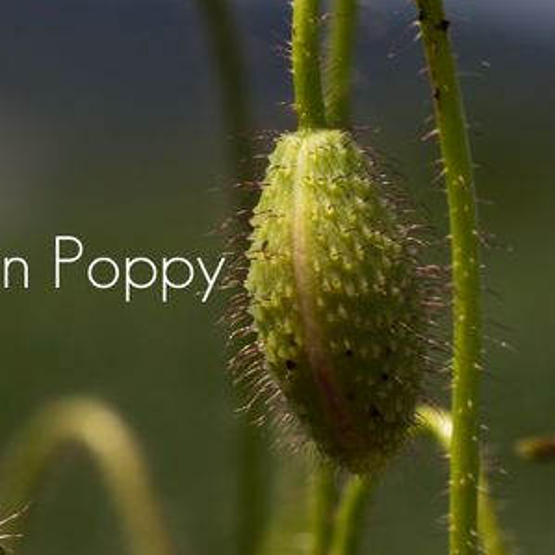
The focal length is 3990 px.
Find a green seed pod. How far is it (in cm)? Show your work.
Pixel: (336, 299)
Endpoints: (307, 132), (366, 470)
Size in pixels = √((366 - 307)² + (470 - 132)²) = 343 px
Real size ≈ 1.9 cm
Depth = focal length × real size / size in pixels = 3990 × 1.9 / 343 = 22.1 cm
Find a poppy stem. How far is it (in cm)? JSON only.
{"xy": [249, 438], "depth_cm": 28.5}
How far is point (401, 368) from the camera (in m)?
0.226
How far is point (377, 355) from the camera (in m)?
0.225
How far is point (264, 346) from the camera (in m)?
0.227
